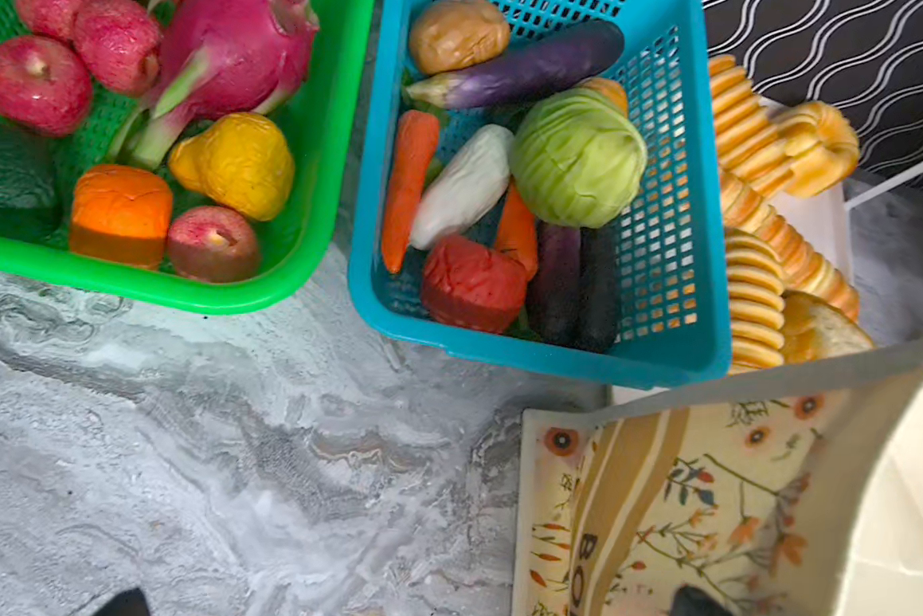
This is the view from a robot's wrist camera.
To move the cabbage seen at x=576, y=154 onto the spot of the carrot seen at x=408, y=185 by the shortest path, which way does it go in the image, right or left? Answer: Left.
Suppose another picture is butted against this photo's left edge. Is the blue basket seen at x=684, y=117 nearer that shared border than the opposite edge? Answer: No.
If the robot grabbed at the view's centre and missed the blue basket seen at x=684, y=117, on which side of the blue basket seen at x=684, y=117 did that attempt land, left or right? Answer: Left.
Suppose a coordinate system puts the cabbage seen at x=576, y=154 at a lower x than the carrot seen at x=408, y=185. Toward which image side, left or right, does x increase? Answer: Left.
